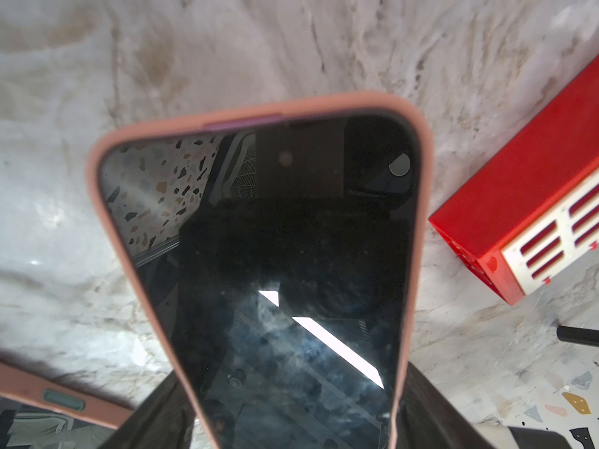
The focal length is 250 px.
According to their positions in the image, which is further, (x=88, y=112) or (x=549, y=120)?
(x=549, y=120)

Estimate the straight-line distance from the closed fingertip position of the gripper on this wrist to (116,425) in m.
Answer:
0.121

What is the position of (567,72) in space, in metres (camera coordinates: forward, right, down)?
(0.112, 0.113, -0.060)

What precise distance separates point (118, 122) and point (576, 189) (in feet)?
0.530

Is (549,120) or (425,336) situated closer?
(549,120)

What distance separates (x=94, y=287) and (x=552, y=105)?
0.672ft

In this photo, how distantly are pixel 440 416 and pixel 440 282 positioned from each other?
0.120 meters

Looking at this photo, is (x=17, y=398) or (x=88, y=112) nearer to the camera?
(x=88, y=112)

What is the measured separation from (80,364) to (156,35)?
0.138 m

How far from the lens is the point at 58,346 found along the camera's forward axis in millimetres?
107

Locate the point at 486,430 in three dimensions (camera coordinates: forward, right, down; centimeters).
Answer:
(10.7, 8.1, 8.3)

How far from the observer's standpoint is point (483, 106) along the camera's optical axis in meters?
0.108

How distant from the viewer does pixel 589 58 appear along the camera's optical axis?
0.111m

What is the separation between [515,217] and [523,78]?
0.053m

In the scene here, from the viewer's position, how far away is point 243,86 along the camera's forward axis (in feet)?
0.250

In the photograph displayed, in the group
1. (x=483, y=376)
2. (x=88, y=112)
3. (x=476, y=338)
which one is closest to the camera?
(x=88, y=112)

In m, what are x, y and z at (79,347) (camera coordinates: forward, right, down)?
(0.111, -0.101, 0.053)

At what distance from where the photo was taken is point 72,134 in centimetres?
7.0

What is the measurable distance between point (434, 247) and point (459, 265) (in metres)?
0.033

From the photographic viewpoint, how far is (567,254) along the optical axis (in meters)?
0.125

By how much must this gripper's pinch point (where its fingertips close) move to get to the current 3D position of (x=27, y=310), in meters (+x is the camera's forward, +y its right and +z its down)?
(0.001, -0.104, -0.023)

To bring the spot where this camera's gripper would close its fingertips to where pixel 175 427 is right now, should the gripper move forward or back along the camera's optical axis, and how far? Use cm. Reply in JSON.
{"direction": "back", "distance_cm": 1.7}

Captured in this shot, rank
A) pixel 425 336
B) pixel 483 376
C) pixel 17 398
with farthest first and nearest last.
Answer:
pixel 483 376 > pixel 425 336 > pixel 17 398

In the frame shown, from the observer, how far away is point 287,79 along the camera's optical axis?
3.14 inches

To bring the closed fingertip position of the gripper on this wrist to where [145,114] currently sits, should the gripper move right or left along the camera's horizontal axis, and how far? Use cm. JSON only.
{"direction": "left", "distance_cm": 4.2}

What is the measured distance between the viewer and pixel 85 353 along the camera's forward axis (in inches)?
4.49

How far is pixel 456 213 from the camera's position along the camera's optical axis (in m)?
0.121
